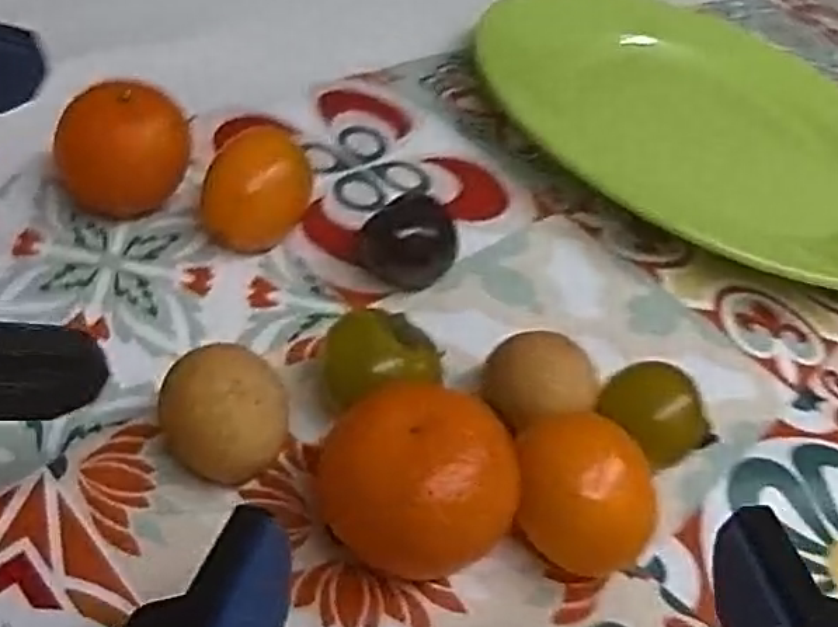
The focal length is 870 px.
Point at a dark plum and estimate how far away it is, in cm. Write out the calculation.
Location: (410, 241)
Edges: (376, 276), (445, 207)
Size in the image = sqrt((445 - 376)**2 + (276 - 207)**2) = 98 px
Real size ~ 2.7 cm
Depth = focal length * real size / size in the image = 870 * 2.7 / 98 = 24.0 cm
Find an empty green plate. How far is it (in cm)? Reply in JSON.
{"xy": [716, 136], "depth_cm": 36.2}
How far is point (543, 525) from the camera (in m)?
0.17
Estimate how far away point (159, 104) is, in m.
0.22
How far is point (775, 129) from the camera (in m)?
0.39
